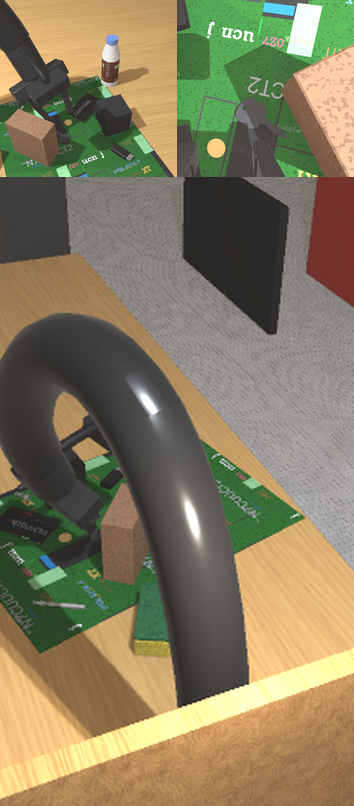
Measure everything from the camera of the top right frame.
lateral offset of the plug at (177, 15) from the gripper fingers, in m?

Best guess: 0.049 metres left.

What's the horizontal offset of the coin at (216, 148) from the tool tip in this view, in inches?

It comes to 0.4 inches left.

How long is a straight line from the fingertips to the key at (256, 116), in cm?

I estimate 4.7 centimetres.

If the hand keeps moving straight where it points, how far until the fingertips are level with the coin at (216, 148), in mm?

Around 33 millimetres to go.

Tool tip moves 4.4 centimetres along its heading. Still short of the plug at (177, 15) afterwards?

yes

